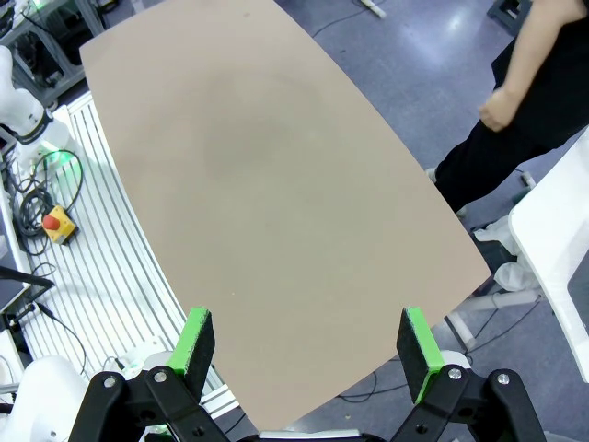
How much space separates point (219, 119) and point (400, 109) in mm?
1412

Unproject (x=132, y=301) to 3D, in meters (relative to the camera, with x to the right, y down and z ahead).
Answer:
(-0.409, 0.183, 0.751)

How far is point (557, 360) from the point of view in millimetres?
1442

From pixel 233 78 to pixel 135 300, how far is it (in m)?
0.60

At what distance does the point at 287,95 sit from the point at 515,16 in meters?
2.96

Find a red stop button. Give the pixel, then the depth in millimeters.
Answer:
(55,221), 709 millimeters

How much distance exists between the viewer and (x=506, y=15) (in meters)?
2.09

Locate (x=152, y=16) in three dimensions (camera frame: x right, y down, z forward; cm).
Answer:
(-45.2, -66.7, 83.0)

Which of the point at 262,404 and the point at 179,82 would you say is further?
the point at 179,82

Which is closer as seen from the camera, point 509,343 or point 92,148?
point 92,148

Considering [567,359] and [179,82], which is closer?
[179,82]

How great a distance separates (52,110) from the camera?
65.98 inches

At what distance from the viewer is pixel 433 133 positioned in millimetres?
1781

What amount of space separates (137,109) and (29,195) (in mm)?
455

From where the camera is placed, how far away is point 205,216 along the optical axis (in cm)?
67.0

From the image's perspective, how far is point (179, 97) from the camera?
74.5 centimetres

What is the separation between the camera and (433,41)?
2004 millimetres

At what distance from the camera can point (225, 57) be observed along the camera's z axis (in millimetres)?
783
